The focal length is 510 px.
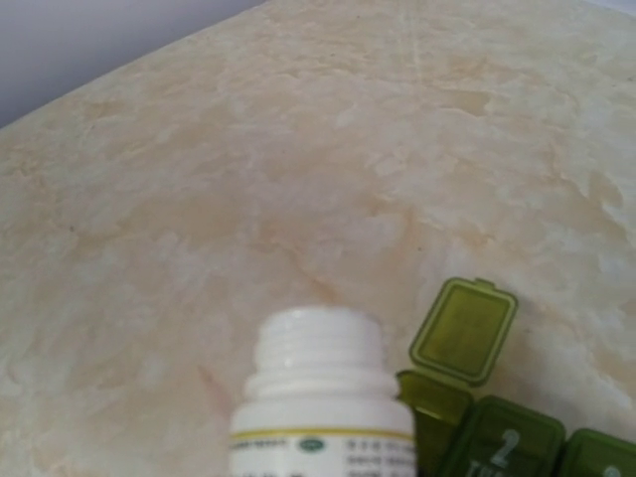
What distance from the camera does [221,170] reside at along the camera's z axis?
0.31m

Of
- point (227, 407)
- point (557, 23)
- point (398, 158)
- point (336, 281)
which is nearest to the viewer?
point (227, 407)

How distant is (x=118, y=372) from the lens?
8.58 inches

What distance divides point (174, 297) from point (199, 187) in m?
0.09

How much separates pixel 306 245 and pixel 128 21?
0.42 metres

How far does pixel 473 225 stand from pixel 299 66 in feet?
0.75

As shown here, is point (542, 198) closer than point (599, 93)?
Yes

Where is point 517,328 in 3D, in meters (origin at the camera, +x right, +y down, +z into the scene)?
(0.080, 0.035, 0.189)

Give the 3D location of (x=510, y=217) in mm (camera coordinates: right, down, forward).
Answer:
(93, -10, 231)

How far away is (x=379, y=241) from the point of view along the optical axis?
0.24 m

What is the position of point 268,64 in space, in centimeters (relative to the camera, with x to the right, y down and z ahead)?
(-3.7, -14.8, 41.5)

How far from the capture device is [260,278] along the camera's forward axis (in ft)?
0.79

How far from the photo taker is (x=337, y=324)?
0.09 meters

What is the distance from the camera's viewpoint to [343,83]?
0.36 metres

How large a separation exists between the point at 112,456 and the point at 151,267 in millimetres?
105

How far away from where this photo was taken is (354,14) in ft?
1.50

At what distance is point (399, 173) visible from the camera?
0.27m

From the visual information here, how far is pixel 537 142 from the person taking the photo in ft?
0.87

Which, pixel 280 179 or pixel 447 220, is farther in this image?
pixel 280 179

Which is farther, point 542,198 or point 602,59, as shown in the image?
point 602,59

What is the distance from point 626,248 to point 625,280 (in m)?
0.02

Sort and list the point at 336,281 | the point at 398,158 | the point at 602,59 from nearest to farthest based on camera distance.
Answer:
1. the point at 336,281
2. the point at 398,158
3. the point at 602,59

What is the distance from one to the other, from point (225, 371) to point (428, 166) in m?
0.15
